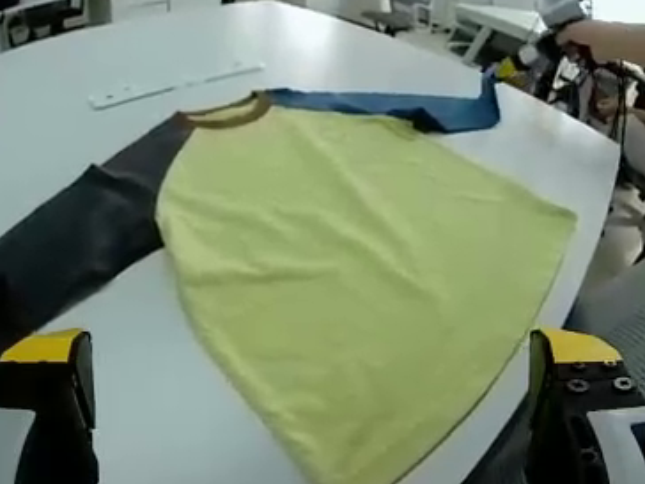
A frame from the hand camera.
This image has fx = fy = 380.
**what's the real distance the surface at [270, 452] to the surface at [360, 18]**
396.9 cm or so.

**What's the camera's distance to the surface at [273, 68]?**
I'd say 59.7 cm.

**How far is the surface at [270, 452] from where the picture was taken?**
Approximately 18.6 cm.

**Depth reading at the surface at [132, 282]?**
I'd estimate 25.4 cm.

**depth of the surface at [227, 98]**
The surface at [227, 98] sits about 49.4 cm away.

